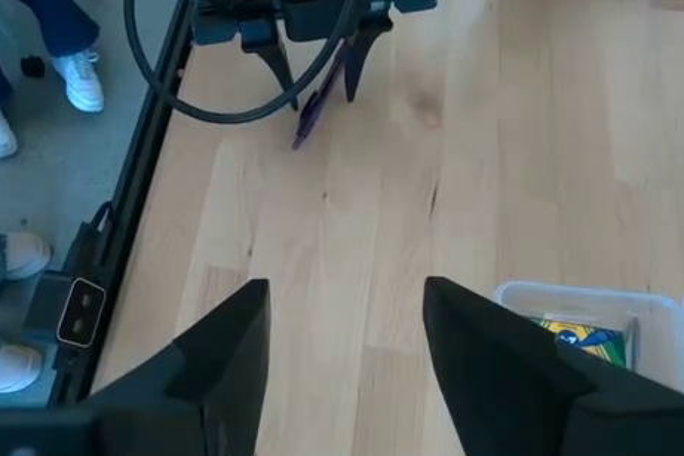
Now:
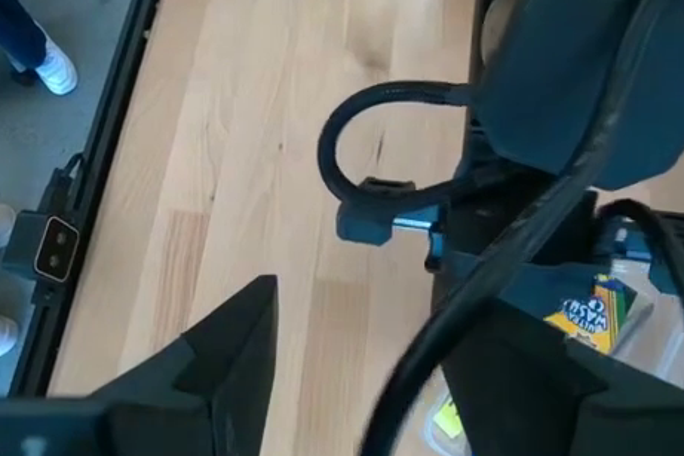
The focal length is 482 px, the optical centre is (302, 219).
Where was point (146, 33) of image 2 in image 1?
[179, 72]
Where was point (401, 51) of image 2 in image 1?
[453, 89]
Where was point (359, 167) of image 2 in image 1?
[411, 219]
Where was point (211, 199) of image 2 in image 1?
[249, 254]
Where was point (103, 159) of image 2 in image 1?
[133, 209]
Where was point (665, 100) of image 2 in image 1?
moved
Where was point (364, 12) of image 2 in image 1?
[412, 48]
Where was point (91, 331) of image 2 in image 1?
hidden
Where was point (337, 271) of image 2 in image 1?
[388, 337]
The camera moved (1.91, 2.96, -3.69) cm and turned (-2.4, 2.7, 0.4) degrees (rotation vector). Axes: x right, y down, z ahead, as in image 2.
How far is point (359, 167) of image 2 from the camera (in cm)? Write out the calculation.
Match in image 1: (411, 219)
Lens distortion: small
Corrected for the turn = (411, 219) rotated by (2.4, -2.7, -0.4) degrees = (387, 198)
Parallax in y = 198 - 167 = 31 px
Pixels from centre = 198 - 219 = -21 px
Depth = (focal length * move down - pixels from centre * move ahead) / parallax = (482 * 2.96 - (-21) * (-3.69)) / 31 = (1426.72 - 77.49) / 31 = 1349.23 / 31 = 43.5 cm
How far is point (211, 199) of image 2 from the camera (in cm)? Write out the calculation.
Match in image 1: (249, 254)
Lens distortion: small
Corrected for the turn = (249, 254) rotated by (2.4, -2.7, -0.4) degrees = (226, 234)
Parallax in y = 234 - 199 = 35 px
Pixels from centre = 234 - 219 = 15 px
Depth = (focal length * move down - pixels from centre * move ahead) / parallax = (482 * 2.96 - 15 * (-3.69)) / 35 = (1426.72 - (-55.35)) / 35 = 1482.07 / 35 = 42.3 cm
